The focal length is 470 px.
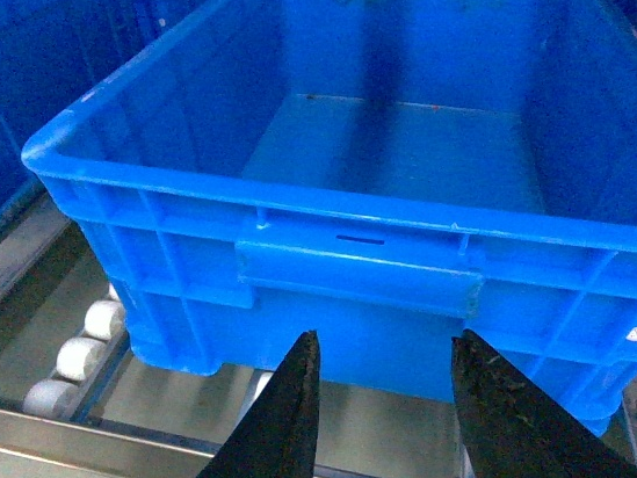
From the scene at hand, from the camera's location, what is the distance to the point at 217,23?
1.210 ft

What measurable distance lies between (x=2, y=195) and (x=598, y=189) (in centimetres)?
50.2

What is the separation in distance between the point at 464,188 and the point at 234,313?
29.5 centimetres

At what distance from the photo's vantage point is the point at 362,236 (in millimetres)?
182

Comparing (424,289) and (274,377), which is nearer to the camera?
(274,377)

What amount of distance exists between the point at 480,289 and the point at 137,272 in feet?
0.540

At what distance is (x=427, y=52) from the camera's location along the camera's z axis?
533mm

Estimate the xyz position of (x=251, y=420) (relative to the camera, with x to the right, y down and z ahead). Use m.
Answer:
(-0.011, 0.029, 0.073)

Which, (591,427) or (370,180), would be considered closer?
(591,427)

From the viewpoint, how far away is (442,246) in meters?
0.178

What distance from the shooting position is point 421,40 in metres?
0.527

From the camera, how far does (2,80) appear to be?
0.419 metres

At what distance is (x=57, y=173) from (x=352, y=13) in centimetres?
42.3

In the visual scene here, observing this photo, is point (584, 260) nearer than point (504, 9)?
Yes

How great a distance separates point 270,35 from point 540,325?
0.417m

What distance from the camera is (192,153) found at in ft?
1.143

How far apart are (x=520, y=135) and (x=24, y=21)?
0.506 m

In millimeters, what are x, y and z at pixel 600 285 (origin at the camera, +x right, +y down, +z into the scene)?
(108, 18, 174)

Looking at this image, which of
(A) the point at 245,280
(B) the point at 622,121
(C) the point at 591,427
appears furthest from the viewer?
(B) the point at 622,121

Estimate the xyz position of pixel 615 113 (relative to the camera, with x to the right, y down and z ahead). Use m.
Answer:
(0.193, -0.082, 0.301)

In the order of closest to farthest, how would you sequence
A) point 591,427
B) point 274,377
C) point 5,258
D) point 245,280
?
point 274,377 < point 245,280 < point 591,427 < point 5,258

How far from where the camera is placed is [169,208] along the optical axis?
20.4 centimetres

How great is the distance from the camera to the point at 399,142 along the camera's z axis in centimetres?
51.0
